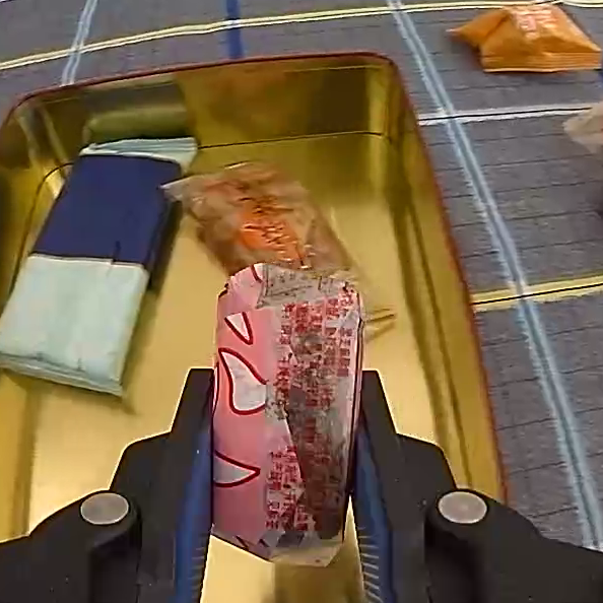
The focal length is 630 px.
In the camera's view, which way would the orange snack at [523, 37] need to slide to line up with the pink pack: left or right?
Left

For a person standing opposite the camera and facing it, which side of the pink pack is the orange snack on from their point of view, right or left?
Left

To stretch a string straight from the camera to one object, which needs the longer string, the orange snack or the pink pack?
The orange snack

With +z pointing forward from the camera, does the pink pack have the lesser z coordinate compared with the orange snack?
Yes

